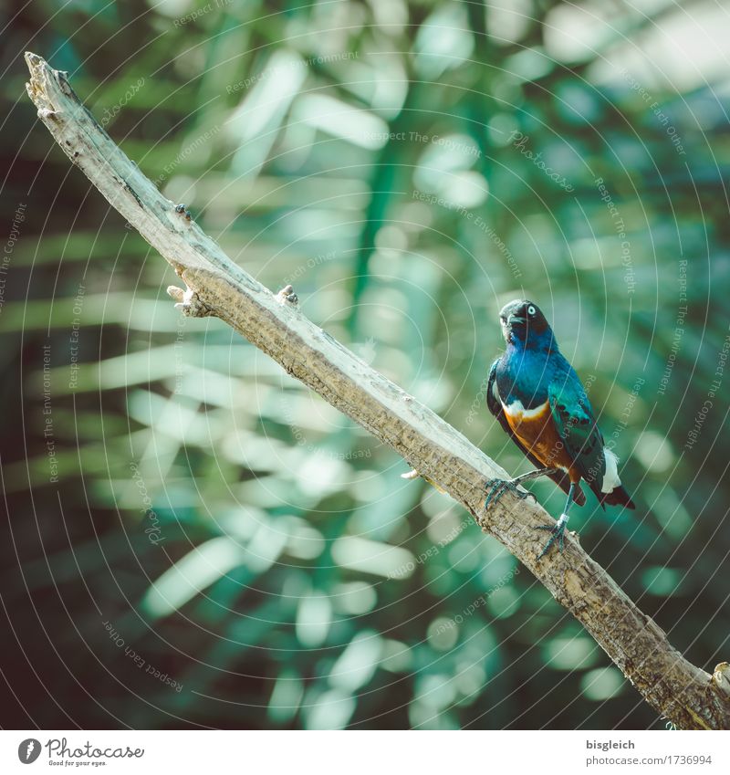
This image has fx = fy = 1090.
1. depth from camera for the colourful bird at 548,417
Around 26.2 inches.
